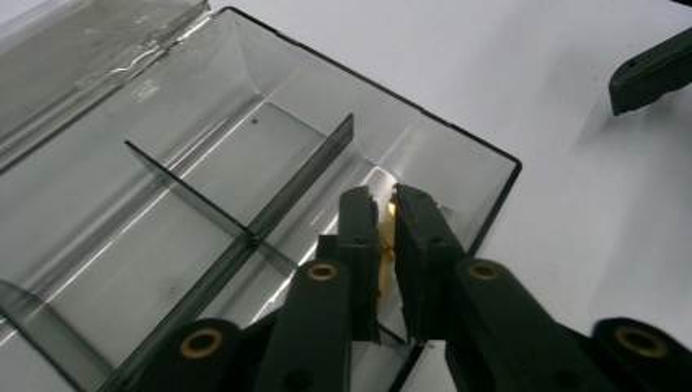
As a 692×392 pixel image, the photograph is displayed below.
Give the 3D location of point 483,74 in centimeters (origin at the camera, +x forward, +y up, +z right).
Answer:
(18.4, 6.4, 7.2)

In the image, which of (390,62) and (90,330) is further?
(390,62)

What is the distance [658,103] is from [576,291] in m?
0.118

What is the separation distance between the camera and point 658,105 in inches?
6.98

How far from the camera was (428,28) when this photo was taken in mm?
200

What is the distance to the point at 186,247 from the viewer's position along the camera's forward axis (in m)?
0.134

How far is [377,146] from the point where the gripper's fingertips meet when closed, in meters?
0.041

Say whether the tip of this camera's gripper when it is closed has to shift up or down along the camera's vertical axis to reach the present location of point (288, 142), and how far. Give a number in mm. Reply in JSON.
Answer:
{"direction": "up", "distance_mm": 31}

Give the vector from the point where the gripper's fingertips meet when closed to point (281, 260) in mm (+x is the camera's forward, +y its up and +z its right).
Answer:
(15, -16, -33)

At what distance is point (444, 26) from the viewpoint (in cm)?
20.1

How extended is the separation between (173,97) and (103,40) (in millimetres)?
81

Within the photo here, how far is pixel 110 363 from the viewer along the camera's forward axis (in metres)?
0.116

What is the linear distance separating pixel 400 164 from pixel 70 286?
13.1 cm

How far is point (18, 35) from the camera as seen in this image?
0.599 ft

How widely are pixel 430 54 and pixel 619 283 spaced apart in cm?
13.6

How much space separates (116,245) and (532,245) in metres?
0.162

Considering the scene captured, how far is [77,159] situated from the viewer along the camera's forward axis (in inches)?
4.63

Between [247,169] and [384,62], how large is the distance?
9.2 centimetres

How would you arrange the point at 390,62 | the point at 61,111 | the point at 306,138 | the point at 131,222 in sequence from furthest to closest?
the point at 390,62, the point at 306,138, the point at 131,222, the point at 61,111

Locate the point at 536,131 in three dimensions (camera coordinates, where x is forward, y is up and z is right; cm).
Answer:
(16.8, 3.1, 9.0)

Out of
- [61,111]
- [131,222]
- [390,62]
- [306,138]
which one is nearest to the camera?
[61,111]

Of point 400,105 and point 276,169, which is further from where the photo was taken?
point 276,169

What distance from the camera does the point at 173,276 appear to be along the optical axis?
0.129 m

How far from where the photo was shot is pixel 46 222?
12.0 centimetres

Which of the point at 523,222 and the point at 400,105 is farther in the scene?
the point at 523,222

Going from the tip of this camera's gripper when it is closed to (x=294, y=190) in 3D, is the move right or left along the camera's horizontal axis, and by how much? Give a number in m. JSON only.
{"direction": "left", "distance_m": 0.029}

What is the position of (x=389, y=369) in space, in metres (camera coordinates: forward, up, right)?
(0.119, -0.058, 0.014)
